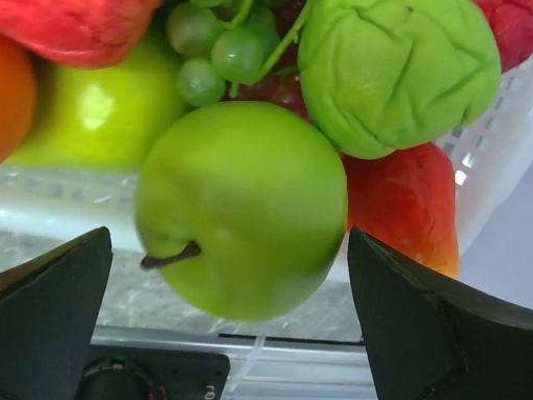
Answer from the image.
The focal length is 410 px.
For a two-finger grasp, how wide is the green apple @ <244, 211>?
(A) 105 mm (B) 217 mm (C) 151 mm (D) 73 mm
D
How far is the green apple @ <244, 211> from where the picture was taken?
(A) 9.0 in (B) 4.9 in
B
